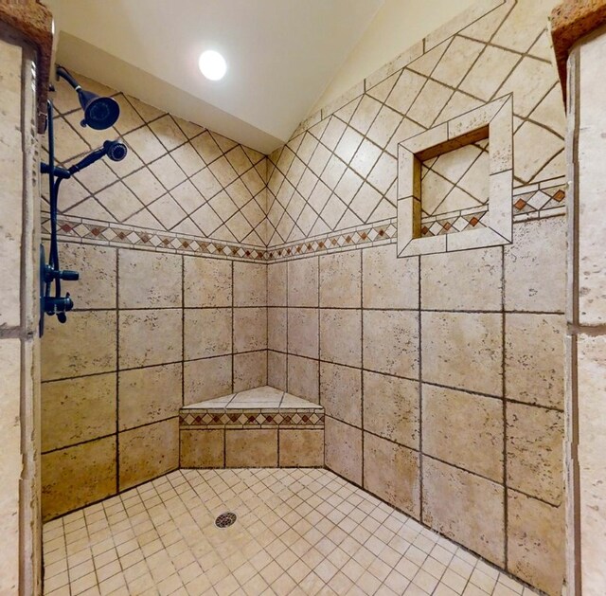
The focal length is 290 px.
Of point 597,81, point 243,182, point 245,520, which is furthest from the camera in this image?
point 243,182

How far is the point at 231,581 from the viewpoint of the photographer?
107cm

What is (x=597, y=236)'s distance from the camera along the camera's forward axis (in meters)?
0.38

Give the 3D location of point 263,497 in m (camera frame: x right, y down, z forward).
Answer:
(-0.20, 1.04, 1.51)

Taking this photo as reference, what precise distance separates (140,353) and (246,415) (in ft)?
2.34

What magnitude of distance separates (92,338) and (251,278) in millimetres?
1021

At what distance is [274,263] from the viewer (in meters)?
2.17

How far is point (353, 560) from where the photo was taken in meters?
1.16

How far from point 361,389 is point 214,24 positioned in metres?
2.00

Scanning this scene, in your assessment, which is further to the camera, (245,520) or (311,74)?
(311,74)

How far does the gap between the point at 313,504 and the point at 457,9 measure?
2397mm

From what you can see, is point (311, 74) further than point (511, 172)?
Yes

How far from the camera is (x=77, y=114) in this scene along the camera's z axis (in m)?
1.47

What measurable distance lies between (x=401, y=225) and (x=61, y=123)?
5.69 feet

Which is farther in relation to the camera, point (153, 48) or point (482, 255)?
point (153, 48)

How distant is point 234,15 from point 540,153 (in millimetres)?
1518

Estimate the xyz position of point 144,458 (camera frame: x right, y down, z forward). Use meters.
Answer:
(-0.89, 0.90, 1.64)

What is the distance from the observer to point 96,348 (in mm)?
1488

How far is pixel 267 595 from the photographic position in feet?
3.35

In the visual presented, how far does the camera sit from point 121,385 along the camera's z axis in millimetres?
1567

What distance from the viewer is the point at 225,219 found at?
2014 millimetres

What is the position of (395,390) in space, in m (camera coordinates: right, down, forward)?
(0.46, 0.46, 1.45)

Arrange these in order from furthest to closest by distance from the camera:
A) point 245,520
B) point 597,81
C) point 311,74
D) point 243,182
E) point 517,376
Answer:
point 243,182 → point 311,74 → point 245,520 → point 517,376 → point 597,81
